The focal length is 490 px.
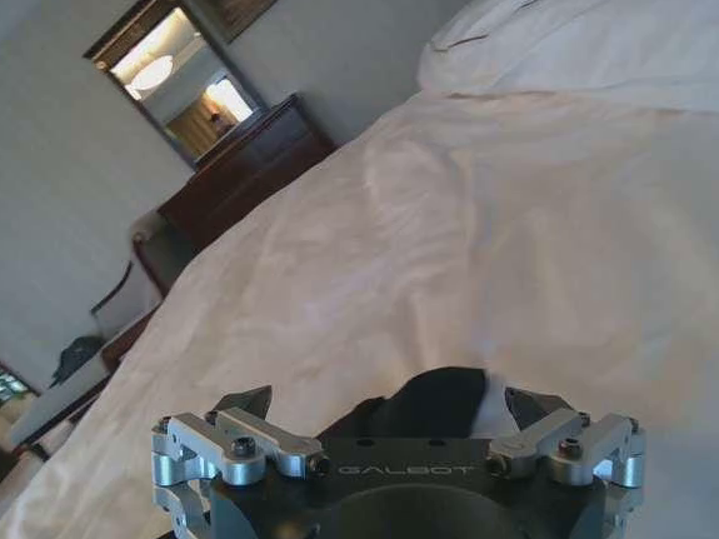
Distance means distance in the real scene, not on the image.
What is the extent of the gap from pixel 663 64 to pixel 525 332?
0.839 ft

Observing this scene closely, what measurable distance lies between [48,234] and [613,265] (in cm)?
419.3

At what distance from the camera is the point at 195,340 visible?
30.85 inches

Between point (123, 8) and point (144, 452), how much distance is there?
3.46 metres

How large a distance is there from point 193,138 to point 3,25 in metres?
1.30

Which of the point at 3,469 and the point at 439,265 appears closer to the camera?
the point at 439,265

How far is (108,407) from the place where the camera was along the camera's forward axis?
85.1cm

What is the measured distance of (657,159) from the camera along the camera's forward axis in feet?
1.14

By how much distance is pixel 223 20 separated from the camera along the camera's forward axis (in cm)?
322.8

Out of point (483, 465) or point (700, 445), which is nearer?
point (483, 465)

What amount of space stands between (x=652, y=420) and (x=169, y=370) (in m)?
0.68

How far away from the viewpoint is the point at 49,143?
3.44m

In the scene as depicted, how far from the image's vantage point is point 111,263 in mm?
3766

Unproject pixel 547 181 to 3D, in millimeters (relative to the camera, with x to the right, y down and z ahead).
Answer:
(173, -80, 450)

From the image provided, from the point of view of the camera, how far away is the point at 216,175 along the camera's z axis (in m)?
3.12

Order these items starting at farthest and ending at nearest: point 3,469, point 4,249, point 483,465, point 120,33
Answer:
point 3,469
point 4,249
point 120,33
point 483,465

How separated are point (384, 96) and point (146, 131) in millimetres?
1676

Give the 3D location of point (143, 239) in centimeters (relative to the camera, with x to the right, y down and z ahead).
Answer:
(-130.9, -18.0, 297.7)

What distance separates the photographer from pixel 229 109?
3416 millimetres

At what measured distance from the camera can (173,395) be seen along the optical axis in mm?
640

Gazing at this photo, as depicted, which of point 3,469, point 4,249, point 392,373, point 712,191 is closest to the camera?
point 712,191

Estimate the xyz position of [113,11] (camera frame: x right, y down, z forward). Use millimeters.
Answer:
(-1579, -1652, 3186)

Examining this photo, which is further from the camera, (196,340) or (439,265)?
(196,340)
